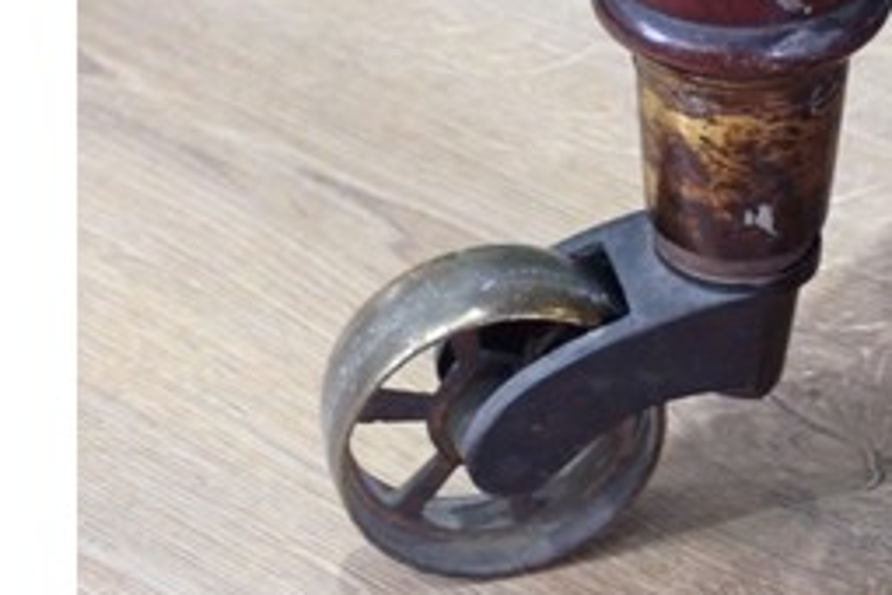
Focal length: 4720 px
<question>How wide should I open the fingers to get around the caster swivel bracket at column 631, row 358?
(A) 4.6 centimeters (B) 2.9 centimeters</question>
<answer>B</answer>
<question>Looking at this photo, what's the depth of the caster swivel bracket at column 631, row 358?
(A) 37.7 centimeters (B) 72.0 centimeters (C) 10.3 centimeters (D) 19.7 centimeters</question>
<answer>B</answer>
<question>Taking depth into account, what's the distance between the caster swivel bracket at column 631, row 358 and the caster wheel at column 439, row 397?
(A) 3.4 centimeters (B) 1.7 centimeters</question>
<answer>A</answer>
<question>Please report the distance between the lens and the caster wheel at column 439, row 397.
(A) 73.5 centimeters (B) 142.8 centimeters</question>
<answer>A</answer>
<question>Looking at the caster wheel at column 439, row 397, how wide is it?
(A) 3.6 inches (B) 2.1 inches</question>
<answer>B</answer>
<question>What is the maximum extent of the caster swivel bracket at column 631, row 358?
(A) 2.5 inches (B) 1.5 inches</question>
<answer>A</answer>
